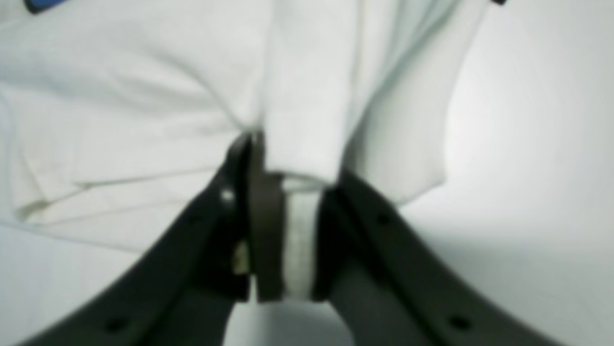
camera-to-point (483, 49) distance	12.3 cm
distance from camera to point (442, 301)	6.3 cm
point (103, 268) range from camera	15.3 cm
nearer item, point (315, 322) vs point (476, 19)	point (476, 19)
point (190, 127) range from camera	14.2 cm
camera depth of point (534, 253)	12.2 cm
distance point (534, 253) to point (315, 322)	7.5 cm
